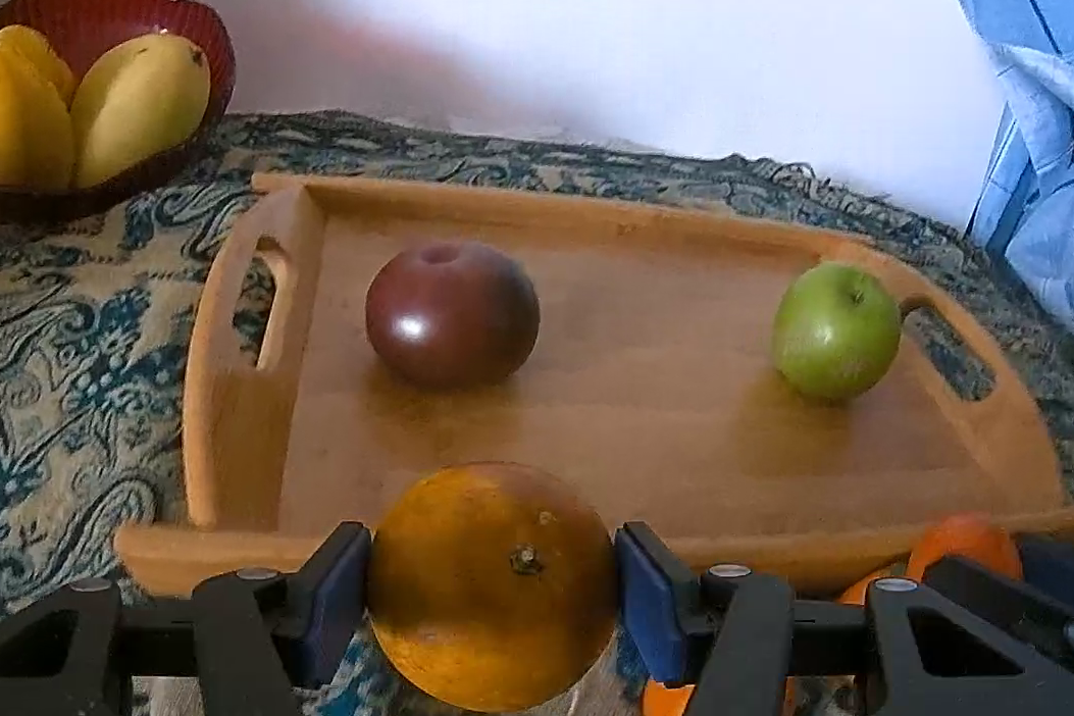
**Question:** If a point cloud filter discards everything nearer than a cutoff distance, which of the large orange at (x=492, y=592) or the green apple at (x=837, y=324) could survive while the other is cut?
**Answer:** the green apple

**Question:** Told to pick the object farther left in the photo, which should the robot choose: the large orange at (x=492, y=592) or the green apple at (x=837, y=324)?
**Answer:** the large orange

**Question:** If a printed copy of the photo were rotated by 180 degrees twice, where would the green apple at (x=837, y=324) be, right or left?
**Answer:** right

